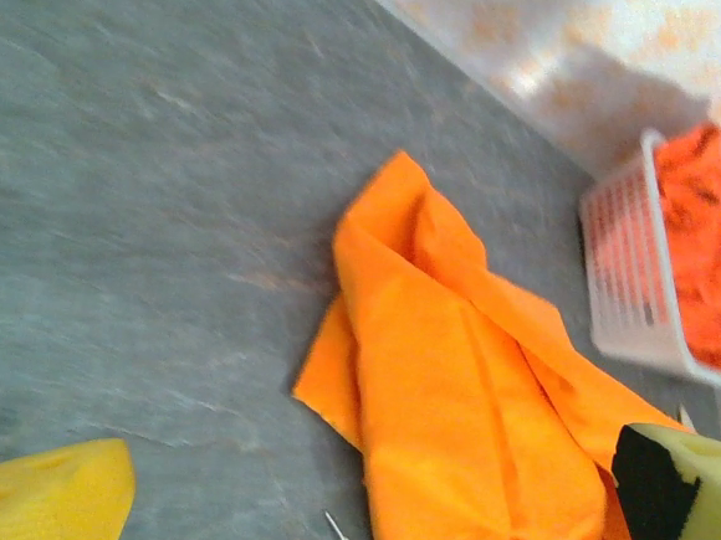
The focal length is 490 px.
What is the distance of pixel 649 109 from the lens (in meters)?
0.583

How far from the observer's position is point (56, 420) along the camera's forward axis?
23.5cm

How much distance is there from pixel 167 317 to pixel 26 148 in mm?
115

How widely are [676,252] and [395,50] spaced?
412 mm

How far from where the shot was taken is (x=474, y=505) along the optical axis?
0.982 feet

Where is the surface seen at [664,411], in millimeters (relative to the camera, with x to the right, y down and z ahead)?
(380, 177, 603)

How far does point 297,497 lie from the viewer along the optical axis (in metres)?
0.297

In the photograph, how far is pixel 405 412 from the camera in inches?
11.88

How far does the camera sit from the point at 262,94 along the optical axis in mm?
356

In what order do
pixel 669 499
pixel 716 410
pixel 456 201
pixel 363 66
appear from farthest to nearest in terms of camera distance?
pixel 716 410
pixel 456 201
pixel 363 66
pixel 669 499

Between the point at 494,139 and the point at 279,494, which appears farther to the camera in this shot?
the point at 494,139

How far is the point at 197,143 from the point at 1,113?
0.102 m

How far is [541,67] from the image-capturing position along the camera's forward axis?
0.553m

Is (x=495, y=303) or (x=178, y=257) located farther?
(x=495, y=303)

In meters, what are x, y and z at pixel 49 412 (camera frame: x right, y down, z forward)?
(-0.150, 0.069, 0.234)

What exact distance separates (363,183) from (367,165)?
1.7cm

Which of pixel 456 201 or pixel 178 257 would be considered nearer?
pixel 178 257

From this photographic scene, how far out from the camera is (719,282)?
1.938ft

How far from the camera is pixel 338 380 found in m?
0.320

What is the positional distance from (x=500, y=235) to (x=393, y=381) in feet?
0.798

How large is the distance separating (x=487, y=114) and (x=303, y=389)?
373 millimetres

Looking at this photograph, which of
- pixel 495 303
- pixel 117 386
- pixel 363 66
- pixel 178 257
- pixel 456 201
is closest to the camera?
pixel 117 386

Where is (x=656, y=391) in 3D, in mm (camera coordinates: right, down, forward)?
(370, 152, 602)
